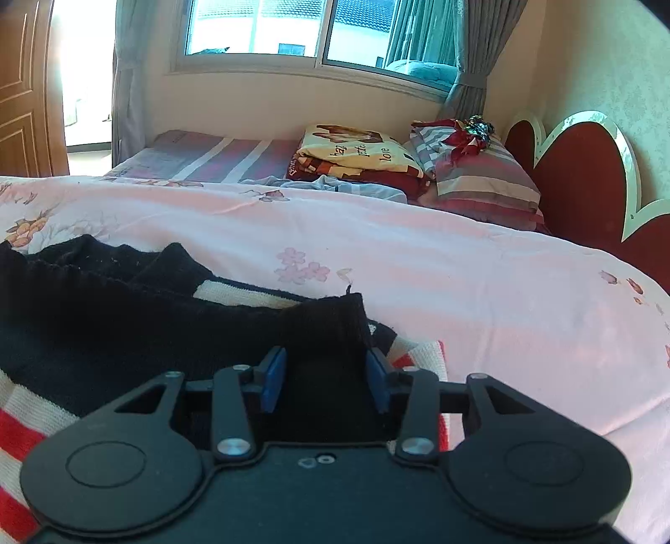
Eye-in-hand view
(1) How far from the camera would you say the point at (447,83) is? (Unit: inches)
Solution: ~60.2 inches
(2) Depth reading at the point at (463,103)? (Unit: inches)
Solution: ~52.9 inches
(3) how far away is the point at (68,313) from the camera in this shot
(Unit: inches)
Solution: ~5.5 inches
